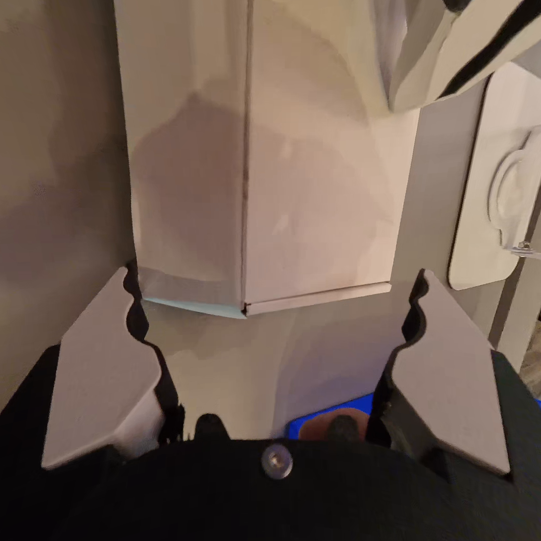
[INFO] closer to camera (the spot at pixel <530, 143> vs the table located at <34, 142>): The table located at <34, 142>
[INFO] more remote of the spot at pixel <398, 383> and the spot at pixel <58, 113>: The spot at pixel <58, 113>
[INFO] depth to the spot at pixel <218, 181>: 10.4 cm
